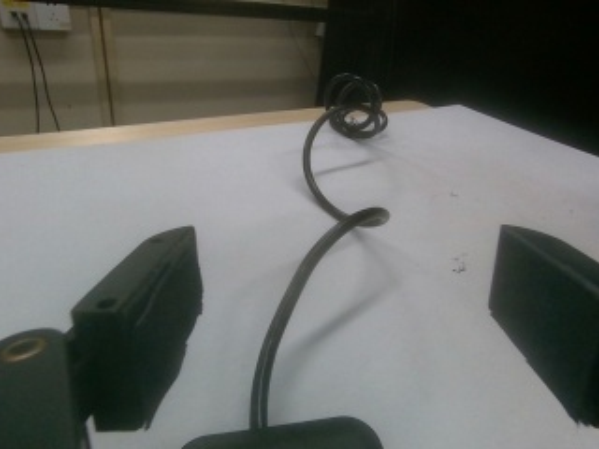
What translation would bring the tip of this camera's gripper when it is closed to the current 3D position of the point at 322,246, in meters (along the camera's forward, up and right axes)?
(0.096, -0.005, 0.000)

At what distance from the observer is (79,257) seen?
25.6 centimetres

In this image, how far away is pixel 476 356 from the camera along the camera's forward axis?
22.9 cm

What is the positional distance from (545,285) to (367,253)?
0.730 ft

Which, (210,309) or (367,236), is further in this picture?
(367,236)

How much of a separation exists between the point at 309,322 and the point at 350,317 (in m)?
0.026

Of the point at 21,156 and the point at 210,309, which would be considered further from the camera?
the point at 21,156

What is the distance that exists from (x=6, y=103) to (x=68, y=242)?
4.114ft

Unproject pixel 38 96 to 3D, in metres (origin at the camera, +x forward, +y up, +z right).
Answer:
(1.257, 0.397, -0.809)

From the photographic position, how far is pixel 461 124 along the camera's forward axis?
24.48 inches

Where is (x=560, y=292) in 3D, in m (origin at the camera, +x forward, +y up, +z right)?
(0.075, -0.013, 0.049)

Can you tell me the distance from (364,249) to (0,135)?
1.381 m

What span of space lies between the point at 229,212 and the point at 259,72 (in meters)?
1.474

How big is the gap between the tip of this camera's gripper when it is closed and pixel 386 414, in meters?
0.119

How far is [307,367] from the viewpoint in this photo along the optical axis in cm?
20.8

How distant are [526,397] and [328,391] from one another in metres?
0.106

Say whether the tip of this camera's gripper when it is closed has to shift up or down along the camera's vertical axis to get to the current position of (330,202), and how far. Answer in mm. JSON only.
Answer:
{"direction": "up", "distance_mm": 25}

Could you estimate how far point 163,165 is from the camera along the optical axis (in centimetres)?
37.5

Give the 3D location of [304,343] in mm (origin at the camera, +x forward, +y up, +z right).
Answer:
(222, -65, 3)

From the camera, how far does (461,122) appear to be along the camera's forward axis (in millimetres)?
635

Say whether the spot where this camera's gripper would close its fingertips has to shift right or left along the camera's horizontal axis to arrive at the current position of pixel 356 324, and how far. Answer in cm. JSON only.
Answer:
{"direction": "right", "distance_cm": 2.1}

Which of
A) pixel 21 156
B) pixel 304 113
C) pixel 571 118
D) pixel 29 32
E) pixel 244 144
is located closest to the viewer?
pixel 21 156

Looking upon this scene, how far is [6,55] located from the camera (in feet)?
3.812

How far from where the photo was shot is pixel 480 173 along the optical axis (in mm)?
464

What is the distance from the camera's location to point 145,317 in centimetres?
6.7

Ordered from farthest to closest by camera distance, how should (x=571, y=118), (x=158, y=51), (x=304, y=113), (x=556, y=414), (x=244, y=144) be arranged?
1. (x=158, y=51)
2. (x=571, y=118)
3. (x=304, y=113)
4. (x=244, y=144)
5. (x=556, y=414)

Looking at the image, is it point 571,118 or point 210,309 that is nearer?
point 210,309
